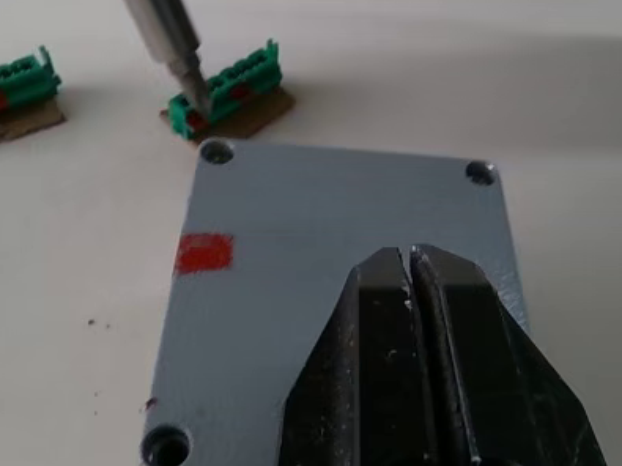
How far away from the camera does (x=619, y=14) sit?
29.6 cm

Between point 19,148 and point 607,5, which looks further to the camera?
point 607,5

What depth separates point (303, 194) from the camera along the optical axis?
0.14m

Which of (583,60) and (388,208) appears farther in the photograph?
(583,60)

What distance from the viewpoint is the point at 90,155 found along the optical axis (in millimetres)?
220

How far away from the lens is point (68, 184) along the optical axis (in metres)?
0.21

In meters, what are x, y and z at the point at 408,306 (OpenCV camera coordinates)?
(0.012, 0.009, 0.074)

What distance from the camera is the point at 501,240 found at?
132mm

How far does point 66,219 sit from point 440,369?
16.4 centimetres

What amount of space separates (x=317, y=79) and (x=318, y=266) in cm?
13.7

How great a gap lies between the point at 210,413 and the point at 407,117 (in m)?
0.16

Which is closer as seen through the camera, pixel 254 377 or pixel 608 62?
pixel 254 377

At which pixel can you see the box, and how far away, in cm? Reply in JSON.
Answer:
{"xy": [265, 334], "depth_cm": 12.2}

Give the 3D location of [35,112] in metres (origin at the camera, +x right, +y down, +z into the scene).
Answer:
(-0.098, -0.043, 0.225)

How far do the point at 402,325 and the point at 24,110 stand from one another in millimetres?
198

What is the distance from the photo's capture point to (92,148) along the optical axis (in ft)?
0.73

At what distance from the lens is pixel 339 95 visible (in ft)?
0.81

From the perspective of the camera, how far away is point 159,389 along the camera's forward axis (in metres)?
0.11
